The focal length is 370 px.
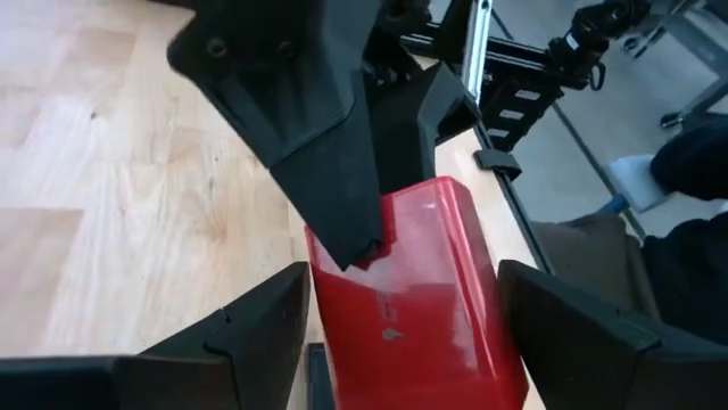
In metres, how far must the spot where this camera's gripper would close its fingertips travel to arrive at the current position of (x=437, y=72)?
0.076

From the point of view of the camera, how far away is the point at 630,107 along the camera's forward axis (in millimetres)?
2112

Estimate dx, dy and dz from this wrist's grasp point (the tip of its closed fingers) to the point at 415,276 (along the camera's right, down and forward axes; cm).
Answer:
(0.1, -0.3, -2.2)

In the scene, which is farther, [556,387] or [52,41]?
[52,41]

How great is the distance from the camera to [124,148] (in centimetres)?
28.6

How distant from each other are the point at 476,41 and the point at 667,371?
1.598ft

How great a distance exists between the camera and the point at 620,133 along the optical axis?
1902 mm

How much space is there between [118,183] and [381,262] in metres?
0.257

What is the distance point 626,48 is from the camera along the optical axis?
102.18 inches

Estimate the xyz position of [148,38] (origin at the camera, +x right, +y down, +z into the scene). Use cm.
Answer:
(-22.1, -17.2, 36.9)

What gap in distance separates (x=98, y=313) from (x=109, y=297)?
0.011 metres

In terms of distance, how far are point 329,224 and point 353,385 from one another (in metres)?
0.041

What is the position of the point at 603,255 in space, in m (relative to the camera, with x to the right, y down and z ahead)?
(0.359, 0.071, 0.555)

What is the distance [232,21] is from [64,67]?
0.323 meters

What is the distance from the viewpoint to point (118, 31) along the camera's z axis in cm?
36.1

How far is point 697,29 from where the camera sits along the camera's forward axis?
220.1 centimetres

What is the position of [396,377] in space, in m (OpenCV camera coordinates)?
(0.007, 0.040, 0.087)

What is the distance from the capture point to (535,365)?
8.6 cm

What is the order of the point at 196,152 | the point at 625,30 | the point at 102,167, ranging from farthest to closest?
the point at 625,30 > the point at 196,152 > the point at 102,167

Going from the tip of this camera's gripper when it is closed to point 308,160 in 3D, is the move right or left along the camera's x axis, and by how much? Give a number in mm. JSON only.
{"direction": "left", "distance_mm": 25}

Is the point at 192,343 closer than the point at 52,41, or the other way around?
the point at 192,343

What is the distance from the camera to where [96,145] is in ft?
0.919

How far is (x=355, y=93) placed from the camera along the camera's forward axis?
0.095 metres

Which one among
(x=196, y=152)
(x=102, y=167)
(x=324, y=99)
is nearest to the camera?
(x=324, y=99)

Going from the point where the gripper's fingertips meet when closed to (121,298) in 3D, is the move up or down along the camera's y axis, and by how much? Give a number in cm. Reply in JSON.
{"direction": "down", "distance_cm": 3.6}

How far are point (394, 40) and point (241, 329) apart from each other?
0.121 meters
